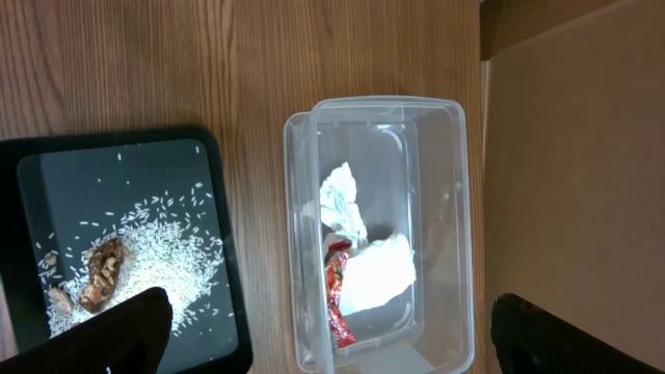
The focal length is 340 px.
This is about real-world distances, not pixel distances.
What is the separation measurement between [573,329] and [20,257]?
40.9cm

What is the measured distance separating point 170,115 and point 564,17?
1.735 feet

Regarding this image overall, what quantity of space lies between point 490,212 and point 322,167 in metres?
0.324

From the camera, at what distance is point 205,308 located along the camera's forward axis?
37.4 centimetres

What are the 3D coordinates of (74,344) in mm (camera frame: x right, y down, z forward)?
(-48, 29, 62)

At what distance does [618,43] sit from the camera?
0.400m

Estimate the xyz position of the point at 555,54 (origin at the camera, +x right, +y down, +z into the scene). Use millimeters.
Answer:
(313, -189, 473)

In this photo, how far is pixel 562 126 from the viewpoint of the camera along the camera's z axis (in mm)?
459

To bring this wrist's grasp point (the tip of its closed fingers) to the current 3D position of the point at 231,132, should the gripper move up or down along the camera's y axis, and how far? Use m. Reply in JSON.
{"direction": "up", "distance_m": 0.097}

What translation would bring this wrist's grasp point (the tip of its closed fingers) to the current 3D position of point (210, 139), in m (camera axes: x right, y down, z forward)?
(-0.135, -0.087, 0.275)

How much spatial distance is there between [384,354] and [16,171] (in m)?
0.453

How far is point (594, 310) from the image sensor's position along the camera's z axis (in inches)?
16.07

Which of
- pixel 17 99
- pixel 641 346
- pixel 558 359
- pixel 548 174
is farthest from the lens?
pixel 548 174

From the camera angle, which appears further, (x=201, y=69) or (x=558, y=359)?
(x=201, y=69)

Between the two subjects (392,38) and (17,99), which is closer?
(17,99)

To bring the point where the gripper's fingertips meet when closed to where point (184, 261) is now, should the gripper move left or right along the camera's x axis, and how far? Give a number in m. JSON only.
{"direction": "left", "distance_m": 0.161}

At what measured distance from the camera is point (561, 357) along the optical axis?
0.068m

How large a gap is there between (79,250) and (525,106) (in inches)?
23.81

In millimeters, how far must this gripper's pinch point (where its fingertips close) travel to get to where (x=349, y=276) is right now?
313

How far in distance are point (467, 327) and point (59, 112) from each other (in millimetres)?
493

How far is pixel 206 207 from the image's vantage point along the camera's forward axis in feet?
1.218

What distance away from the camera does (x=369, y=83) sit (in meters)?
0.451

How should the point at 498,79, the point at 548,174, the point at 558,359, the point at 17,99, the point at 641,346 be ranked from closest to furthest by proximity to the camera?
1. the point at 558,359
2. the point at 17,99
3. the point at 641,346
4. the point at 548,174
5. the point at 498,79

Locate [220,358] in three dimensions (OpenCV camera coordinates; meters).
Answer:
(-0.130, 0.195, 0.382)

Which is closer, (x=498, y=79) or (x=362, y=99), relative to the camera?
(x=362, y=99)

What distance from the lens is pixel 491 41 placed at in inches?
22.78

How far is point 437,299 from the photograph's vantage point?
0.454 meters
